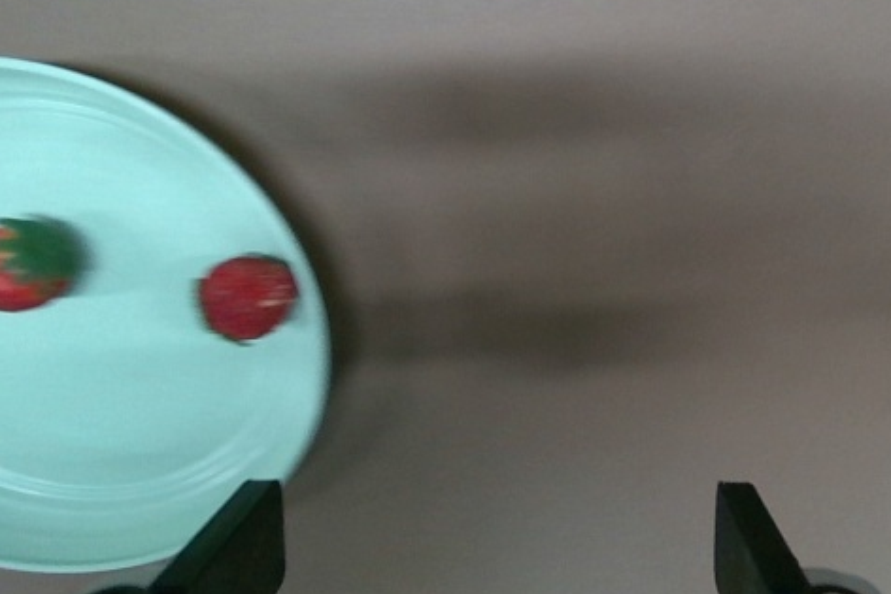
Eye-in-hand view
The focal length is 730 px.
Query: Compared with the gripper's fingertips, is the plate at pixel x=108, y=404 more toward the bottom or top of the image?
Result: top
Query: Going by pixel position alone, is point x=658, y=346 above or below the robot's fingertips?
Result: above
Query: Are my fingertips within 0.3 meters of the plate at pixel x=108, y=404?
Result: yep
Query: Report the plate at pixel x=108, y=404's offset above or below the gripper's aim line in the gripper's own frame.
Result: down by 0.020 meters
